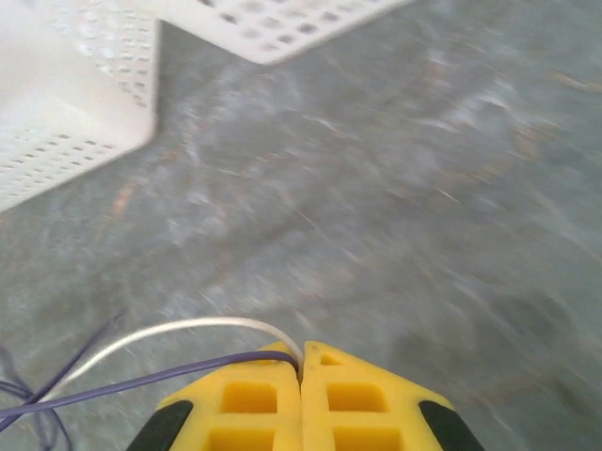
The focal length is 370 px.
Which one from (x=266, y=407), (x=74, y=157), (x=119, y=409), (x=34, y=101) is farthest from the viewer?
(x=74, y=157)

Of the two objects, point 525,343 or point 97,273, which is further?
point 97,273

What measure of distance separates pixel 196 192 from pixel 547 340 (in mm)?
169

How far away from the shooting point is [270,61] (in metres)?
0.185

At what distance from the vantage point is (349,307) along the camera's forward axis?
144 millimetres

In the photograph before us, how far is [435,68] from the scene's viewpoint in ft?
0.497

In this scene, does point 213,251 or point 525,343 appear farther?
point 213,251

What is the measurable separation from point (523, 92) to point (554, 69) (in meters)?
0.012

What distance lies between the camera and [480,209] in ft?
0.426

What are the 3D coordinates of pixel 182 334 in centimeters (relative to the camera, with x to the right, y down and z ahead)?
(-6.0, 5.5, 18.0)

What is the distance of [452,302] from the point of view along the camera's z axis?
0.127 meters

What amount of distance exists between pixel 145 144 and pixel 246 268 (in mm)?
117

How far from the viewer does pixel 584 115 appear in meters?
0.122

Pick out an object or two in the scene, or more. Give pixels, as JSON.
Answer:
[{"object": "white strand", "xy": [186, 324]}]

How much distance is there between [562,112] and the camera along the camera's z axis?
0.410 ft

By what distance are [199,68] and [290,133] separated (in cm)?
9.1

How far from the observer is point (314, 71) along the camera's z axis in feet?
0.597

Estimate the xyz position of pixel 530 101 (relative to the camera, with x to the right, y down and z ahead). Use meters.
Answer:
(0.081, -0.044, 0.131)
